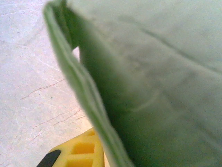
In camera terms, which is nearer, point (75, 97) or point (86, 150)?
point (86, 150)

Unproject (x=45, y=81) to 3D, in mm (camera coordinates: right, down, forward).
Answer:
(-54, -2, 116)

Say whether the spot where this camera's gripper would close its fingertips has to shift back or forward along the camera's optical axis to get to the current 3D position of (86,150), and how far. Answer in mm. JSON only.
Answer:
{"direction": "back", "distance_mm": 21}

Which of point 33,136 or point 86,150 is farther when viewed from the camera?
point 33,136

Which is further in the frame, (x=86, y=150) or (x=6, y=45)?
(x=6, y=45)

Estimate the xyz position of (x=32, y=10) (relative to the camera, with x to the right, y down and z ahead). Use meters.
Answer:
(-0.075, -0.072, 0.133)

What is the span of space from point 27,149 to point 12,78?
0.190 feet

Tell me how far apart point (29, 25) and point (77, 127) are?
0.342 ft

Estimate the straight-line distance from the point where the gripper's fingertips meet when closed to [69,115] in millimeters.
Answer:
39

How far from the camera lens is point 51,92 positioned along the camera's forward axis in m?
0.11

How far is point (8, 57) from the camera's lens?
116 mm

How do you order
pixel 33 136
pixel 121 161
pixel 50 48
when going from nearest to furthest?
pixel 121 161
pixel 33 136
pixel 50 48

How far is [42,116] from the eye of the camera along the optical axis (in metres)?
0.11

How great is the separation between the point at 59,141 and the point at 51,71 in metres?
0.06

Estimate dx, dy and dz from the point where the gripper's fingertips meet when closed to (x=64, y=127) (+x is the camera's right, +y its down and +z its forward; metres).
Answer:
(-0.036, -0.001, 0.015)

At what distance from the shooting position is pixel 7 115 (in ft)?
0.34

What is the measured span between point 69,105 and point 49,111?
16 mm

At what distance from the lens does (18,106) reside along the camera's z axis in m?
0.11

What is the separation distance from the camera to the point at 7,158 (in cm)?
9.6

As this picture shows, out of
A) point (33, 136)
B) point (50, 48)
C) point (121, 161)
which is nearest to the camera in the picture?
point (121, 161)

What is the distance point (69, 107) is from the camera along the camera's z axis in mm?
113

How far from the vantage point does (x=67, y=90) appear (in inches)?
4.60

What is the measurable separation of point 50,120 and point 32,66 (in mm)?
49

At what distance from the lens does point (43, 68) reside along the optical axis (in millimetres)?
118

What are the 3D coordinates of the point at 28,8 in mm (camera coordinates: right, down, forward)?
(-79, -74, 132)

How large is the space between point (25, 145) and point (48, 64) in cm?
6.7
